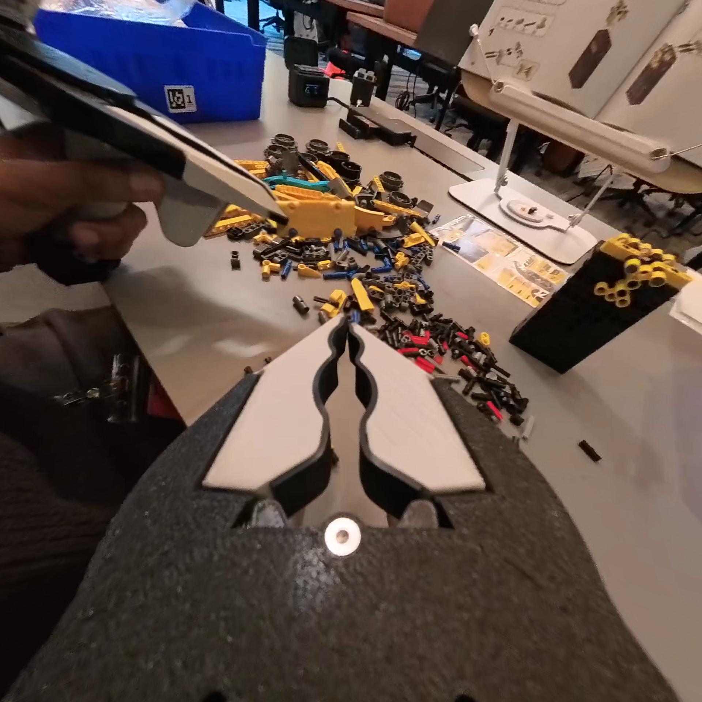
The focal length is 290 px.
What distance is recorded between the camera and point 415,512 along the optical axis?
0.059 meters

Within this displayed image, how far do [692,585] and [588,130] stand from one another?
1.370 ft

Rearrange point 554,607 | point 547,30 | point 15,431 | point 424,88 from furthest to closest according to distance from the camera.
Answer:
1. point 424,88
2. point 547,30
3. point 15,431
4. point 554,607

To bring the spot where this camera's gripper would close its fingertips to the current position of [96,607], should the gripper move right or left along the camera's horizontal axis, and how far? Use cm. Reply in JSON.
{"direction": "left", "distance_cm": 4.1}

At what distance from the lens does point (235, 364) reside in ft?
0.689

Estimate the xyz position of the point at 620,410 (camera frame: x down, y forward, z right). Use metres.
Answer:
(0.054, 0.268, 0.245)

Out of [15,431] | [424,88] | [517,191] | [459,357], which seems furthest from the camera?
[424,88]

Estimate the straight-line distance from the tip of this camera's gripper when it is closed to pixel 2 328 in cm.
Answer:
37.3

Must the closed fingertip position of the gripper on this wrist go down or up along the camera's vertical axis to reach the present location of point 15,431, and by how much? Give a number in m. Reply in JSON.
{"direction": "down", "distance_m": 0.061}

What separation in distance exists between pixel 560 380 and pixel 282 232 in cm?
27.6

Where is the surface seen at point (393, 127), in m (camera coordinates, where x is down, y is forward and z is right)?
(-0.438, 0.578, 0.084)

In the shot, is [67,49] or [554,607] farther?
[67,49]

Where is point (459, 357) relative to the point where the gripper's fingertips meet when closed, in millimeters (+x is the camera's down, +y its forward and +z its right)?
(20, 109, 97)

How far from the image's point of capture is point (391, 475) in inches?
2.68

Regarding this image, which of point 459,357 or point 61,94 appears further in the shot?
point 459,357

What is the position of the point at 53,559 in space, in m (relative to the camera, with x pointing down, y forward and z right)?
(0.097, 0.137, -0.139)

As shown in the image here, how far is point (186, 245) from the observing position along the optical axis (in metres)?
0.199

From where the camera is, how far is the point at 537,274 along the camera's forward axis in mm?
387

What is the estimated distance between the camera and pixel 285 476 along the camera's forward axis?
66mm

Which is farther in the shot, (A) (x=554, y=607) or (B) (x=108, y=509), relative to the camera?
(B) (x=108, y=509)

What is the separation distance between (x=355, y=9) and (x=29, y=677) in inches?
110.93

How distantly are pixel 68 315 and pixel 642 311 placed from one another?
0.513m

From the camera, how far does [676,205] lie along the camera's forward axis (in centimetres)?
338.0

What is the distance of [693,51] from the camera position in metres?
0.278

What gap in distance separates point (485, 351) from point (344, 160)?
0.345 metres

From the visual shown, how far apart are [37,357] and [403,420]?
0.347m

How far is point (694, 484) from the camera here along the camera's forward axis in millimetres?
234
